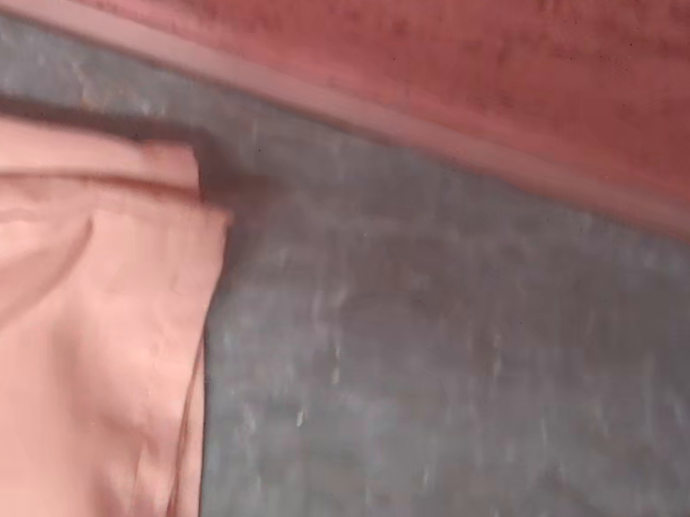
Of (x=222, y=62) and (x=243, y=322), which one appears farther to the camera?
(x=222, y=62)

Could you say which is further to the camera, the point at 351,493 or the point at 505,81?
the point at 505,81

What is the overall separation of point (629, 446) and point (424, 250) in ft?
0.399

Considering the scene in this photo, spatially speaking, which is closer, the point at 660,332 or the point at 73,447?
the point at 73,447

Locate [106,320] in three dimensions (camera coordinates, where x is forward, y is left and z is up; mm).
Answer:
(245, 102, -25)

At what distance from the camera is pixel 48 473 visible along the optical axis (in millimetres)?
217

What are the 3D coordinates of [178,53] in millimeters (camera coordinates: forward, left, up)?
(313, 88, 103)

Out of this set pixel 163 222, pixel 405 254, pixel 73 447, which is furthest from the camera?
pixel 405 254

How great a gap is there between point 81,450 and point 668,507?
264 mm

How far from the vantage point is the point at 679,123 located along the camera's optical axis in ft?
1.183

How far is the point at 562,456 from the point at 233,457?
0.494 feet

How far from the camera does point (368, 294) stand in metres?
0.310

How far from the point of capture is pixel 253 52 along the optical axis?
0.330m

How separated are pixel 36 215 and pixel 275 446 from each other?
14.2 cm

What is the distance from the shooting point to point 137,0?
0.314 m

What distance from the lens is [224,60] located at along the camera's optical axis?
32.2 cm

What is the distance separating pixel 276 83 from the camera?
0.328 meters

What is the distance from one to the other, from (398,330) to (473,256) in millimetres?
55

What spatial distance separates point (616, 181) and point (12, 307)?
0.319m

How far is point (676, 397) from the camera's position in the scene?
352 millimetres

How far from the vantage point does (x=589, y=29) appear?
1.022 ft

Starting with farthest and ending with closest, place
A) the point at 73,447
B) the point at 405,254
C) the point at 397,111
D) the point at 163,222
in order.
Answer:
the point at 397,111
the point at 405,254
the point at 163,222
the point at 73,447

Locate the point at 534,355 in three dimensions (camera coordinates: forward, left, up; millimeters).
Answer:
(332, -81, -43)
